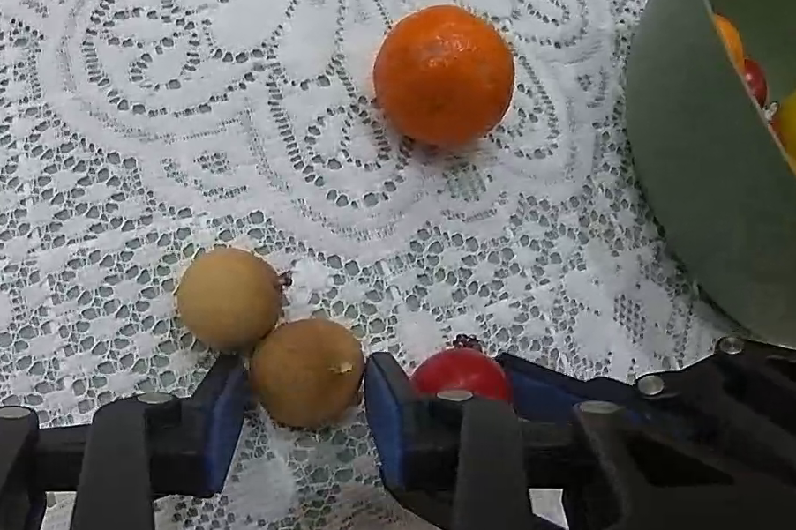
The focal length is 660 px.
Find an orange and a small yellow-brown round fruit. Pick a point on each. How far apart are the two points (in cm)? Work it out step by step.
Orange: at (445, 71), depth ≈ 18.3 cm
Small yellow-brown round fruit: at (308, 366), depth ≈ 15.1 cm
Offset in the image plane ≈ 8.6 cm
Depth offset = 18.3 - 15.1 = 3.2 cm
Distance = sqrt(offset in the image plane^2 + depth offset^2) = sqrt(8.6^2 + 3.2^2) = 9.2 cm
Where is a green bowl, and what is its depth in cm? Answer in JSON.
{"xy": [739, 219], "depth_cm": 16.4}
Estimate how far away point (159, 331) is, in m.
0.170
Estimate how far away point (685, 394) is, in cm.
13.8
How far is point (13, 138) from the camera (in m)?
0.182
